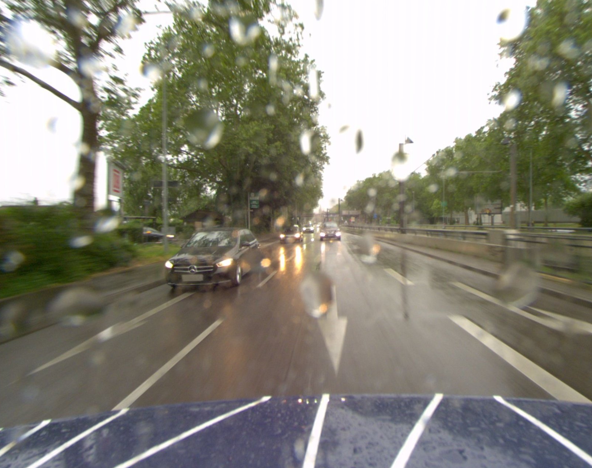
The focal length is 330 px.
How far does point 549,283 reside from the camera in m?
7.62

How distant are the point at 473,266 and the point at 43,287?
39.7ft

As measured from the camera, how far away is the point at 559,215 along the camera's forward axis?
66885mm

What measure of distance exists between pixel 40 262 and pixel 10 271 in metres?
1.02

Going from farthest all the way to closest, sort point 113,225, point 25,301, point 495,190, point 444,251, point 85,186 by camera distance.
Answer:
point 495,190, point 113,225, point 444,251, point 85,186, point 25,301

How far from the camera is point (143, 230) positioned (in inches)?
1013

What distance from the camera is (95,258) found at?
11345mm

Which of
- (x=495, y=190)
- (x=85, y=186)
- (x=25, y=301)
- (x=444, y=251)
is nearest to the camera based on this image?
(x=25, y=301)

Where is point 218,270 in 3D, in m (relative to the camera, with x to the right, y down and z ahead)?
(-1.86, 0.89, 8.50)

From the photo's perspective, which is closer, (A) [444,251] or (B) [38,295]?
(B) [38,295]

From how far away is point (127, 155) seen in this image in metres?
30.2

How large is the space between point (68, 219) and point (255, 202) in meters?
28.4

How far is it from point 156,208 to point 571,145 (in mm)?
51770

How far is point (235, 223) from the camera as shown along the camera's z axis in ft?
122

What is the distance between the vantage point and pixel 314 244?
25938mm

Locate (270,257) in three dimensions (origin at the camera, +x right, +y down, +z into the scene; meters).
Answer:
(-1.20, 1.21, 17.46)

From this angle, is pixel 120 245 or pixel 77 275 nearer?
pixel 77 275

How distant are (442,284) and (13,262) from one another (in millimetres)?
10148

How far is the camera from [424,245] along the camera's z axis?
690 inches

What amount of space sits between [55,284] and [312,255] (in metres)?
10.9

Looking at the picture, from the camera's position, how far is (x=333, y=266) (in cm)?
1276

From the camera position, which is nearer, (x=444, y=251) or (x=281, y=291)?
(x=281, y=291)

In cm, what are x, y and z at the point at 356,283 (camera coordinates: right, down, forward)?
(174, 137, 923)
